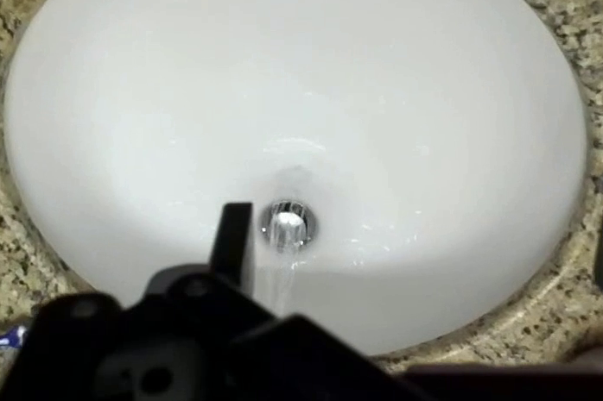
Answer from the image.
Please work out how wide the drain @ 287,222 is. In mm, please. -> 40
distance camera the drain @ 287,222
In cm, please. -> 46.5
